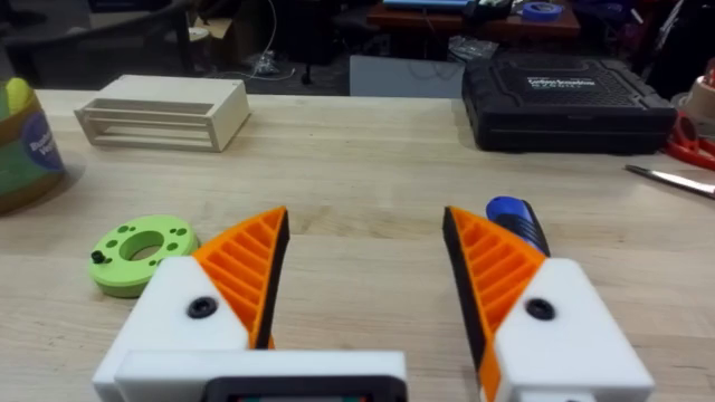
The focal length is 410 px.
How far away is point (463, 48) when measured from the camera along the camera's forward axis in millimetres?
1430

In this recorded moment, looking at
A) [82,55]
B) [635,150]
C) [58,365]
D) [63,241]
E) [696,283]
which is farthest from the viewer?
[82,55]

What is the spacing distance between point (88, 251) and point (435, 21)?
3.896ft

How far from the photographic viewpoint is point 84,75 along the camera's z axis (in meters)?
1.047

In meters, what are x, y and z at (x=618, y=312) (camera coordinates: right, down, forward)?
(0.209, 0.096, 0.333)

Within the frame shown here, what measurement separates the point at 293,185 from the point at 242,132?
0.149m

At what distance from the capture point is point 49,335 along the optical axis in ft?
1.056

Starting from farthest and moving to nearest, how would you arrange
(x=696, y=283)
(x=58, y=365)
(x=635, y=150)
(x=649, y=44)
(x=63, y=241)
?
1. (x=649, y=44)
2. (x=635, y=150)
3. (x=63, y=241)
4. (x=696, y=283)
5. (x=58, y=365)

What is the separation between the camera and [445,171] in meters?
0.488

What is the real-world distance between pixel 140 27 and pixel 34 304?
961 mm

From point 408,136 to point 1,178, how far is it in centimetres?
45.4

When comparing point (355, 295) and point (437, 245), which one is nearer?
point (355, 295)

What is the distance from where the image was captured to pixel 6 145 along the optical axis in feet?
1.327

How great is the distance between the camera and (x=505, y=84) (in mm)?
531

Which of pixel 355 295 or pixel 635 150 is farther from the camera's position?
pixel 635 150

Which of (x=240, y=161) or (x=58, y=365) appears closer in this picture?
(x=58, y=365)

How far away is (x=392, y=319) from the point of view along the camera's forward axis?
33.0 centimetres

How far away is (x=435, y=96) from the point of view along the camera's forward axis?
1.510 m

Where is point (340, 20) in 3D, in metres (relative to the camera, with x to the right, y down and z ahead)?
(-0.132, -1.042, 2.435)

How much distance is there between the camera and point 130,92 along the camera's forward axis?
550mm

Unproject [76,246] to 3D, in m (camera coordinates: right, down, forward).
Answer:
(-0.280, 0.050, 0.399)

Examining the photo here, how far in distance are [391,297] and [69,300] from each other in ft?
0.900

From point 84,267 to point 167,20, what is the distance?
3.182 ft
